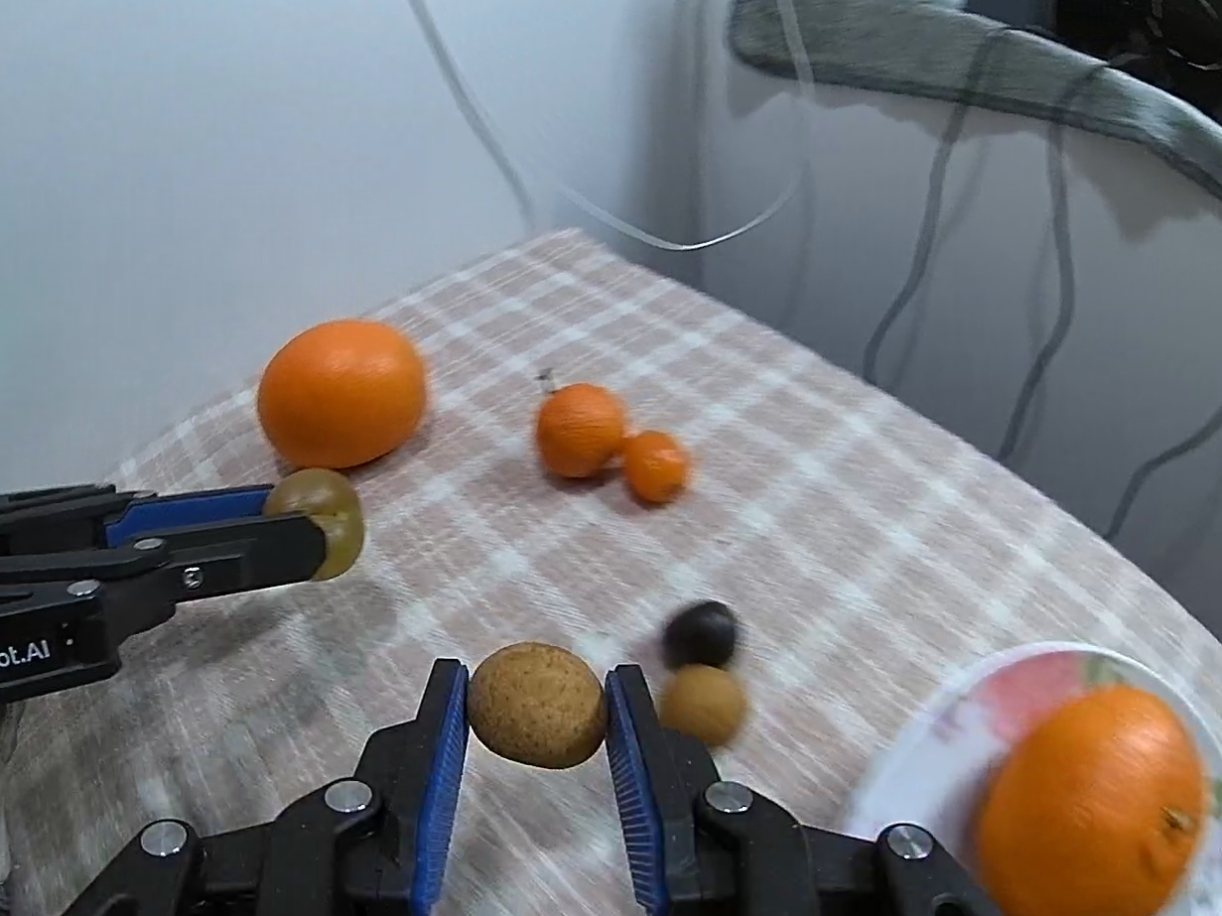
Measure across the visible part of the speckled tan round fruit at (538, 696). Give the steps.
Real size ≈ 2.3 cm
Edge pixels: (525, 763), (549, 645)
Size in pixels = √((549 - 525)² + (763 - 645)²) = 120 px
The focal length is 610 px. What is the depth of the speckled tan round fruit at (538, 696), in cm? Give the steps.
Distance = focal length · real size / size in pixels = 610 · 2.3 / 120 = 11.7 cm
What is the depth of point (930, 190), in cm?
30.3
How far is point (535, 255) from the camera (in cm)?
36.9
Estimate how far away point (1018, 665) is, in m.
0.129
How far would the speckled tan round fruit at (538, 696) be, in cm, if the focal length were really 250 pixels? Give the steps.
Distance = focal length · real size / size in pixels = 250 · 2.3 / 120 = 4.8 cm
